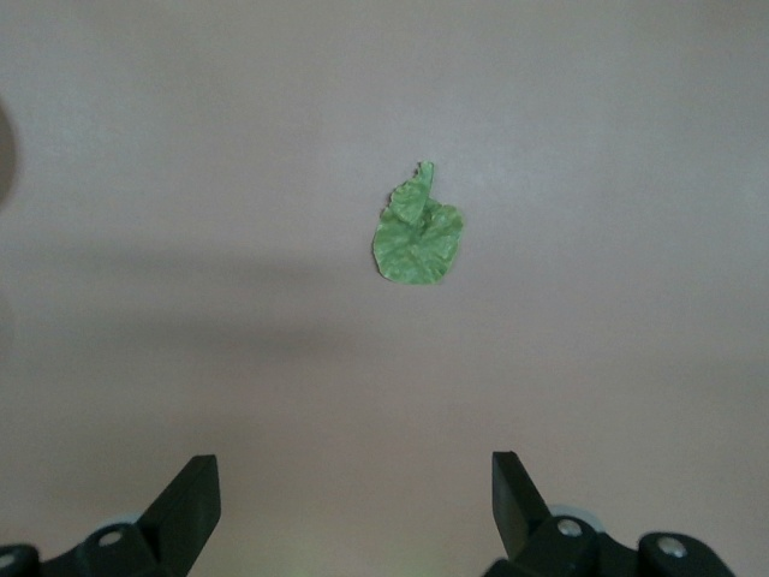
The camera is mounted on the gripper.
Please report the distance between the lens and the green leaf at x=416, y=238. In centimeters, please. about 56 centimeters
